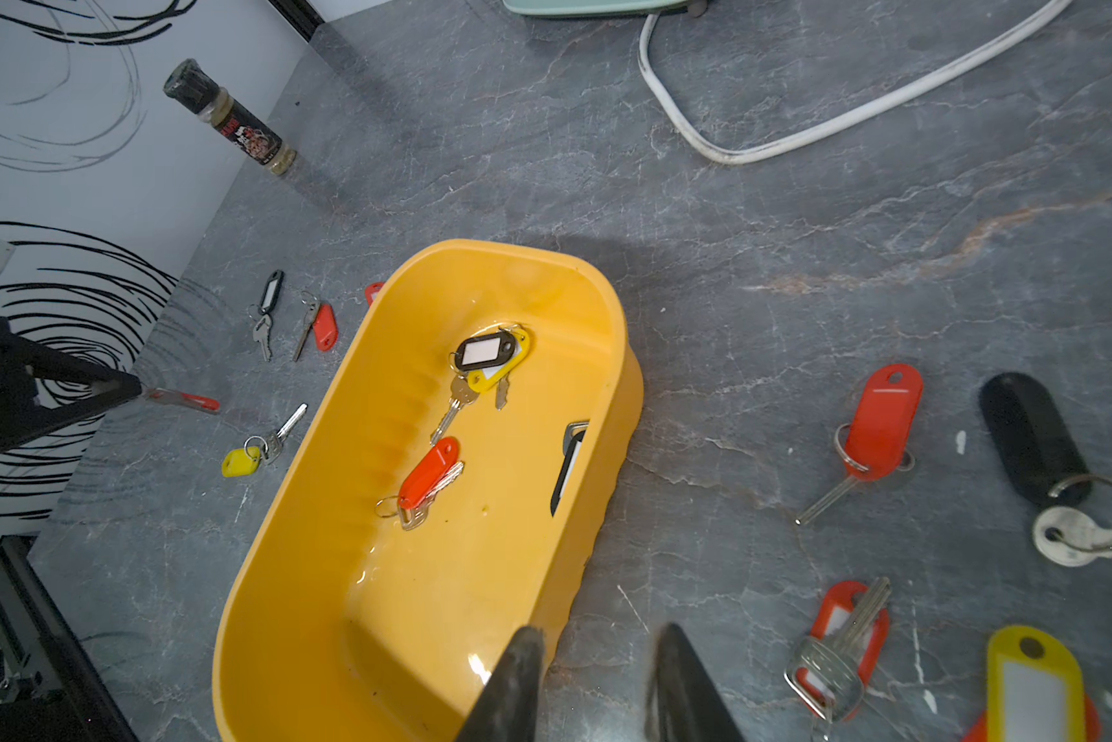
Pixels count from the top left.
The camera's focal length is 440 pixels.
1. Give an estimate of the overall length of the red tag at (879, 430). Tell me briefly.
Around 0.049 m, longest side.
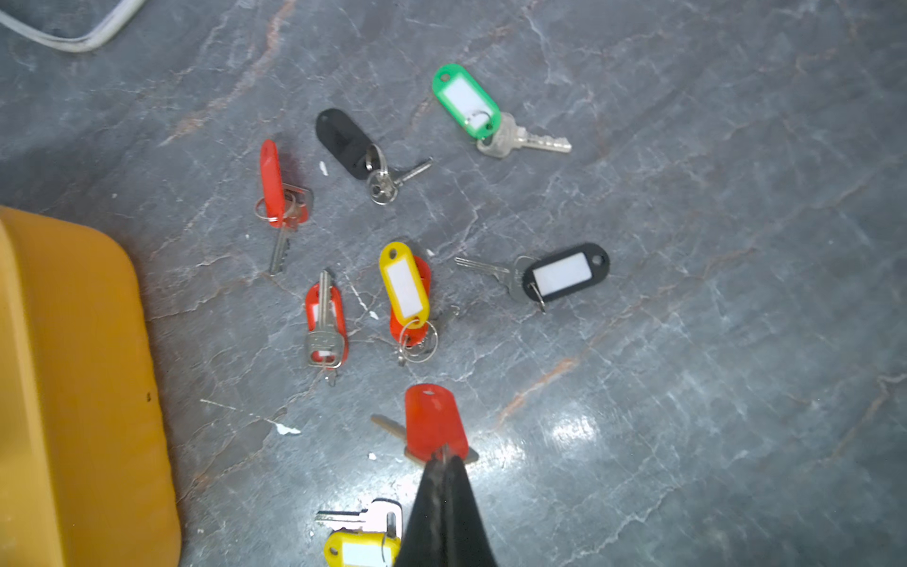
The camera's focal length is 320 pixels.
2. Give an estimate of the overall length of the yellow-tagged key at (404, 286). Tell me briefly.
Around 0.049 m, longest side.
